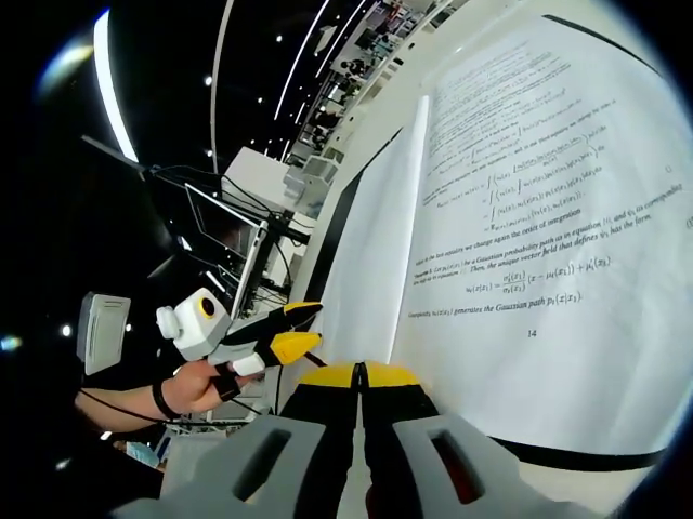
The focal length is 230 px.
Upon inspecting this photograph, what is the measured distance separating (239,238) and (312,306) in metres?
0.470

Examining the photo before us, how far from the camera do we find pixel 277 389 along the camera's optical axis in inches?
13.17

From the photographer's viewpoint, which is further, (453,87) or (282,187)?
(282,187)

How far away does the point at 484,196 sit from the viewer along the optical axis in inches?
3.56

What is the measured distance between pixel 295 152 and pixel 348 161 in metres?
5.000

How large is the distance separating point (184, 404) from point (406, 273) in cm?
31.4

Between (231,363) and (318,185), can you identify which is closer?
(231,363)

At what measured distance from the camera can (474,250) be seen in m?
0.087

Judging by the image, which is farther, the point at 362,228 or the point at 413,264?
the point at 362,228

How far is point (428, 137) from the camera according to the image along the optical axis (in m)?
0.165

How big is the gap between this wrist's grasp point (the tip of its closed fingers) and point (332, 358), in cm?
6.2

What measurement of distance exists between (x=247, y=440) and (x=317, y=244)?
1.450ft

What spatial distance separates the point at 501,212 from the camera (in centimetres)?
7.9

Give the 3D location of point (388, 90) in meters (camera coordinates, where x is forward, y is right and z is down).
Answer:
(0.609, 0.111, -0.596)

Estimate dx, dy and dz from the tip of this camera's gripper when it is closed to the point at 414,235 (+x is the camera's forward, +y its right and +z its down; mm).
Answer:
(11, 32, -80)

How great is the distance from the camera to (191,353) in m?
0.198

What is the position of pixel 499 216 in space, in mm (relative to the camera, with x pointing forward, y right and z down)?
(79, 59, -20)

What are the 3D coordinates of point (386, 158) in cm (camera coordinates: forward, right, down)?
(27.6, 4.0, -14.0)

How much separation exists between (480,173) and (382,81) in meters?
3.242

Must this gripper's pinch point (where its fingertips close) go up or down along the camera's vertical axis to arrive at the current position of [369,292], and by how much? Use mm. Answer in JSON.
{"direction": "up", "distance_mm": 41}

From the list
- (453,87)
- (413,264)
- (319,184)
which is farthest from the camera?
(319,184)

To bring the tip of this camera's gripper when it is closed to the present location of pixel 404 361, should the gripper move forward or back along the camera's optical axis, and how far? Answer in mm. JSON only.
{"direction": "back", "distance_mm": 22}

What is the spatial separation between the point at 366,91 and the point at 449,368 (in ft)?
9.291

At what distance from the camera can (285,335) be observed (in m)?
0.209

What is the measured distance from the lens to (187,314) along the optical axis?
199 millimetres

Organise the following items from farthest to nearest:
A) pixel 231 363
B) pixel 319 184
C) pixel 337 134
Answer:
pixel 319 184
pixel 337 134
pixel 231 363

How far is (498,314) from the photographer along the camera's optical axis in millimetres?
66
